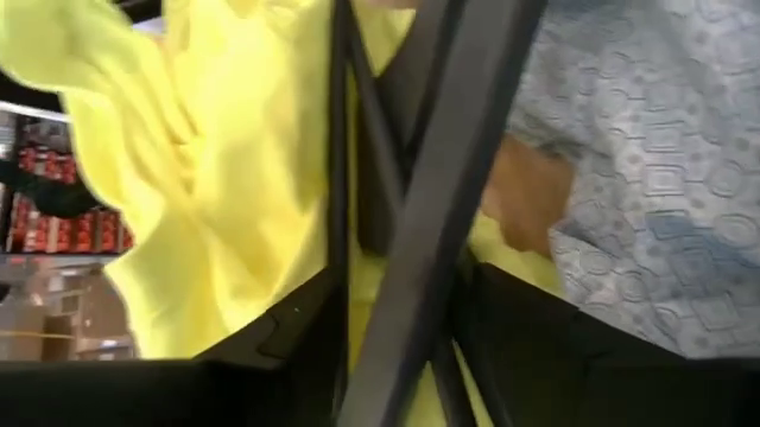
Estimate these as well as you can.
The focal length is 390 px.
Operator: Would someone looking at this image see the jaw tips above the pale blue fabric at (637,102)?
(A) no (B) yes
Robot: A
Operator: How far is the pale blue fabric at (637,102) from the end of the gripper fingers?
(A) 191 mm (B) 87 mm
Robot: B
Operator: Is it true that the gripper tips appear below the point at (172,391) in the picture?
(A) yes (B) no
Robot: B
